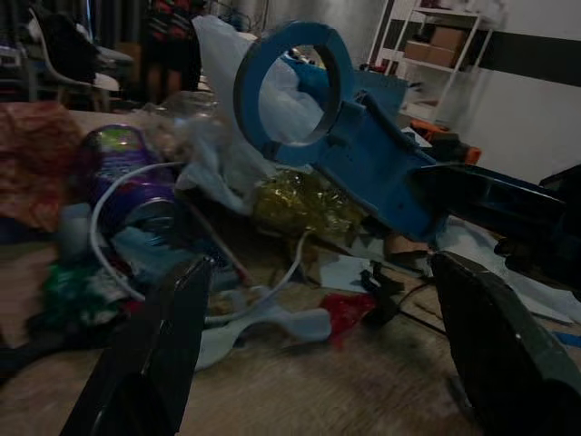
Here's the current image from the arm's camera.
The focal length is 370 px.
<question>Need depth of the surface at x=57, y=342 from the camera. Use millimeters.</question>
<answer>The surface at x=57, y=342 is at a depth of 206 mm.</answer>
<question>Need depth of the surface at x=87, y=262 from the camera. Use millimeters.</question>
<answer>The surface at x=87, y=262 is at a depth of 240 mm.</answer>
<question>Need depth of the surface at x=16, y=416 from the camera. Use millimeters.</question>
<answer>The surface at x=16, y=416 is at a depth of 172 mm.</answer>
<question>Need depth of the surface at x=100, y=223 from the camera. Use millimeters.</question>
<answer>The surface at x=100, y=223 is at a depth of 276 mm.</answer>
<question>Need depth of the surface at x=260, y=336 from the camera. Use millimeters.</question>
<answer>The surface at x=260, y=336 is at a depth of 245 mm.</answer>
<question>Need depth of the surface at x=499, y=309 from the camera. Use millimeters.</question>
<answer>The surface at x=499, y=309 is at a depth of 75 mm.</answer>
